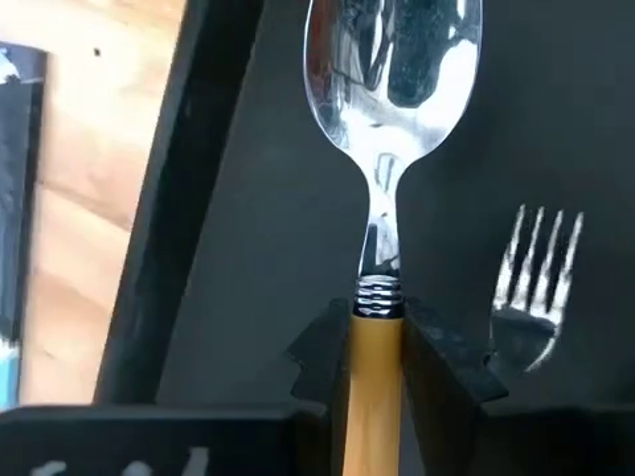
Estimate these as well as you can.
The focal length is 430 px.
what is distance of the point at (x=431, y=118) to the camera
0.099m or so.
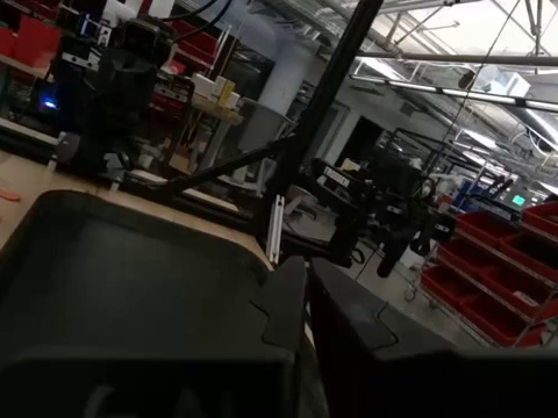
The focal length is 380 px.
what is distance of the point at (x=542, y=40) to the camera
3.545m or so.
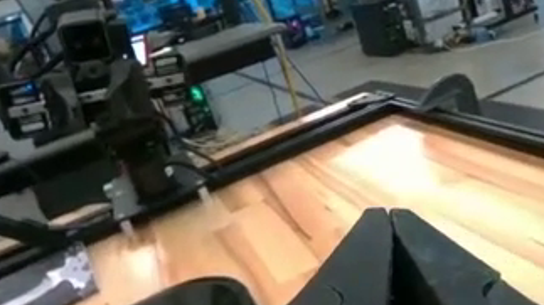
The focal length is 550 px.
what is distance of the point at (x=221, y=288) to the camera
0.479m or so.
